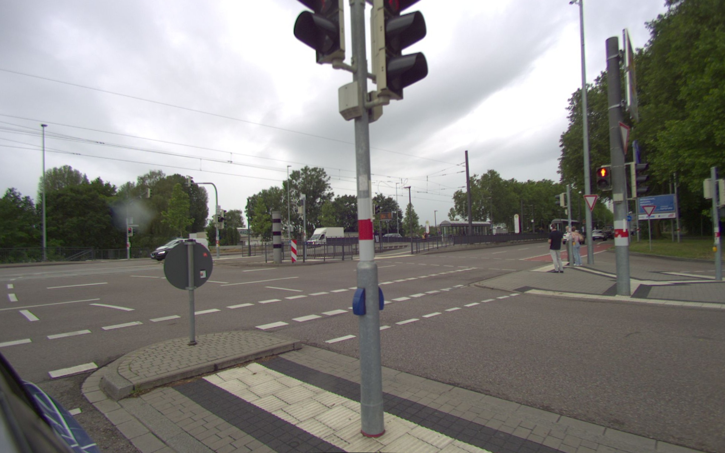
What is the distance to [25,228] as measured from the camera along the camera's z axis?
52.1 meters

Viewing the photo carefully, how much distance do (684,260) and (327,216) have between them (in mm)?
49545

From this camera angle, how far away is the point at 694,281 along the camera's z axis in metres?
11.9

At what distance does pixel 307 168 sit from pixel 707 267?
2660 inches

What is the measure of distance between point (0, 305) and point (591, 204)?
2088 centimetres

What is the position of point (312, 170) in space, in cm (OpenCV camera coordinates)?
(-926, -1092, 7768)

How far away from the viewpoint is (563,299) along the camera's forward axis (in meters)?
8.91

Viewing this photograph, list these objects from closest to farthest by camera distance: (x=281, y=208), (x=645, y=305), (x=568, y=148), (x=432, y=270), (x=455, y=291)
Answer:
(x=645, y=305) < (x=455, y=291) < (x=432, y=270) < (x=568, y=148) < (x=281, y=208)

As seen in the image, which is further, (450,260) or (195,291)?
(450,260)

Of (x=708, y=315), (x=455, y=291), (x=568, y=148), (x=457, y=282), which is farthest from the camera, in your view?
(x=568, y=148)

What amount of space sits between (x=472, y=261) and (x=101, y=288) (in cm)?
1716

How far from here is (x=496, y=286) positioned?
10520mm

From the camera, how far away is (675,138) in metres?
20.2

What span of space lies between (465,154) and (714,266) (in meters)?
21.0

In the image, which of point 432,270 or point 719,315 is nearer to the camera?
point 719,315

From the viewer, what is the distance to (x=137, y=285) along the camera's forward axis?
468 inches

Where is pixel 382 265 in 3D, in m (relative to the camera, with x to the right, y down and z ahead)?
(1.27, 1.91, 18.56)

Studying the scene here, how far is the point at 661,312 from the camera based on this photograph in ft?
23.5

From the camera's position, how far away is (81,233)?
58.8 metres

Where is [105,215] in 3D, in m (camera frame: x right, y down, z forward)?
(-41.45, -1.58, 62.18)

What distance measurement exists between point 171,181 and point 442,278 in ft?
228

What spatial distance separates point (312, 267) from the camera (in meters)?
17.6

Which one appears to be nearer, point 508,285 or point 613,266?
point 508,285
